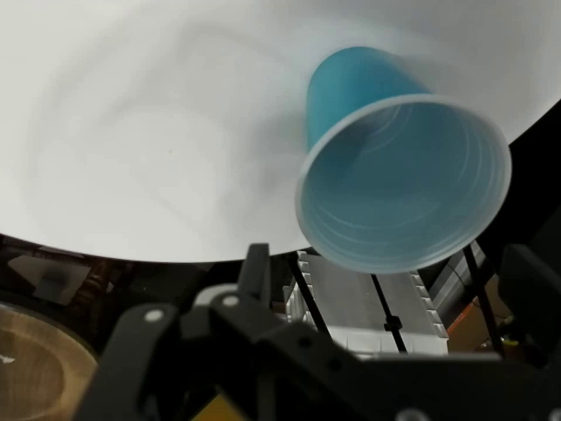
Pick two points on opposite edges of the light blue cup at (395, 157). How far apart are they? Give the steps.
Actual span ≈ 9.1 cm
Edge pixels: (328, 258), (437, 95)
Apparent span = sqrt((437 - 328)^2 + (258 - 95)^2) = 196 px
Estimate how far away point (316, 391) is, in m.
0.080
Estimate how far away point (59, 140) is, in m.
0.282
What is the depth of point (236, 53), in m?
0.259
